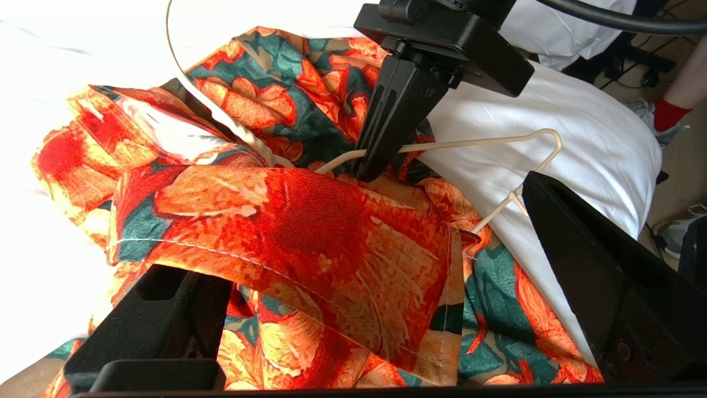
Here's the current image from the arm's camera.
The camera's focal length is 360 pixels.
Q1. How far off is the point at (x=401, y=45) from whoever took this picture, in mm?
A1. roughly 193 mm

Q2. How much distance lies between the point at (x=143, y=339) and the point at (x=141, y=79), point to point, in mm?
A2. roughly 341 mm

Q3. Range to the point at (x=141, y=79), in mm?
A3. roughly 333 mm

